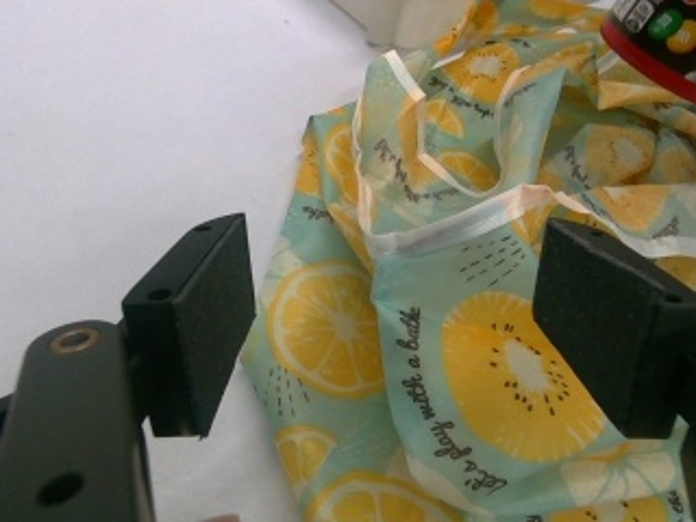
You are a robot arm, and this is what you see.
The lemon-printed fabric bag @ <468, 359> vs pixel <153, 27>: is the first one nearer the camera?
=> yes
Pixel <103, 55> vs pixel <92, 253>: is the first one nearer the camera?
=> no
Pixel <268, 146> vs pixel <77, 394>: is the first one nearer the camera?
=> no
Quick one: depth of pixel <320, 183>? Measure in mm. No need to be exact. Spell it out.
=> one hundred ninety-five millimetres
